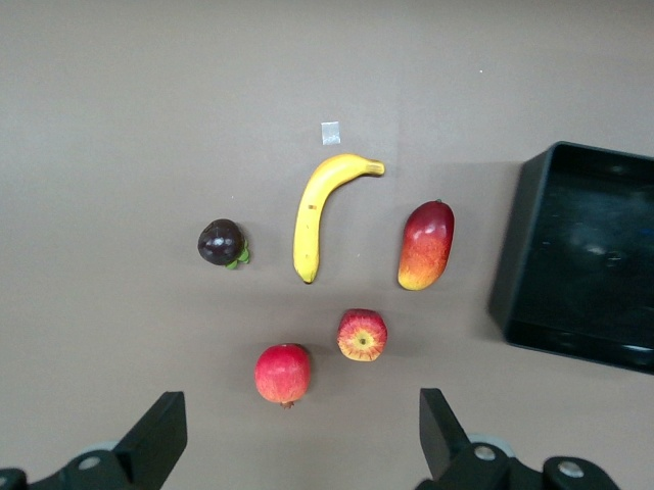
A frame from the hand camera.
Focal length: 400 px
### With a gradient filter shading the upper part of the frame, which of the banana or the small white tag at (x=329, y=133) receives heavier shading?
the small white tag

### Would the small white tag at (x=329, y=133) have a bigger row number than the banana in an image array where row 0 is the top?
no

